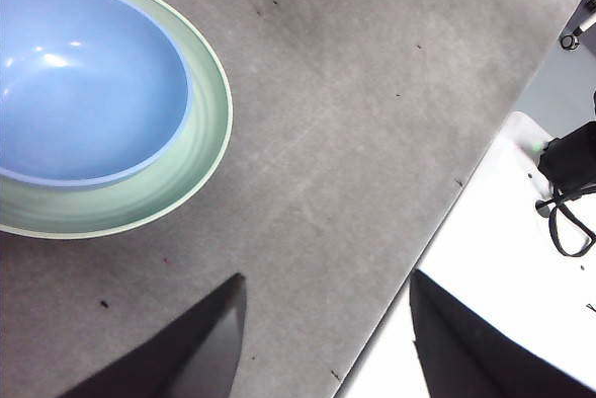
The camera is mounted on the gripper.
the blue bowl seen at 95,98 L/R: Left.
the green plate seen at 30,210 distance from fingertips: 21 centimeters.
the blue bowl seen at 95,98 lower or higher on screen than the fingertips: Higher.
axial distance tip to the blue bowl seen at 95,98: 20 centimeters.
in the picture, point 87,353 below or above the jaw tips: Below.
